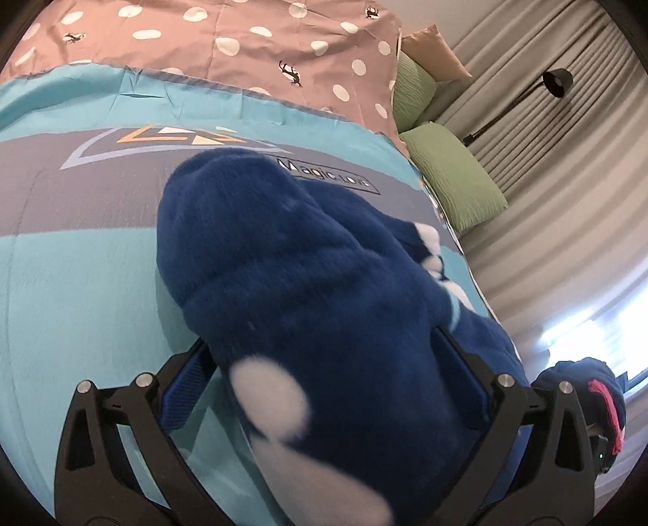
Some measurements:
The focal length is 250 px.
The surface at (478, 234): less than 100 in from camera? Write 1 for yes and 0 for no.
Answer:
1
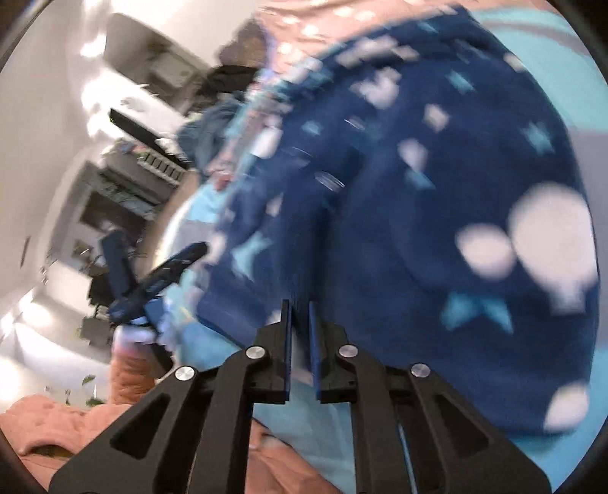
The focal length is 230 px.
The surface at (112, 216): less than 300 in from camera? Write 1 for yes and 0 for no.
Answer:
1
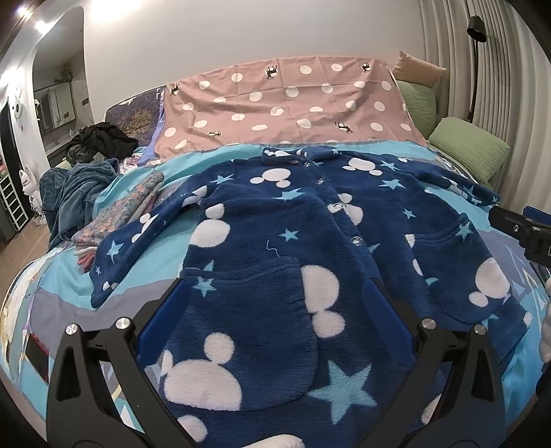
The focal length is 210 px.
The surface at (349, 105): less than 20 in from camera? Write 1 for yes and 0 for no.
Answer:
0
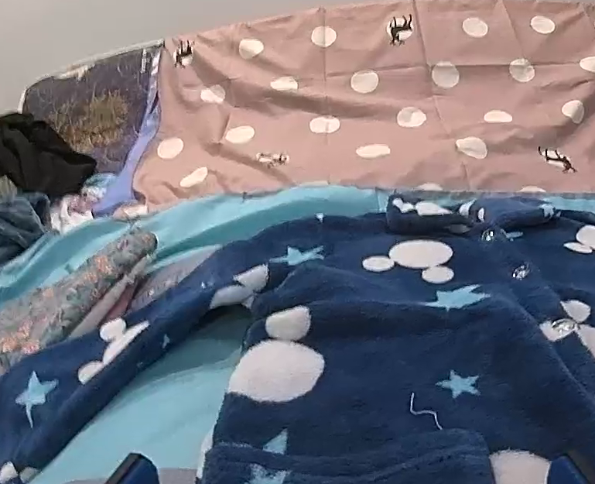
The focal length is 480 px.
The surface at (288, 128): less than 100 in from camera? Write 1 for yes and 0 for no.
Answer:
1
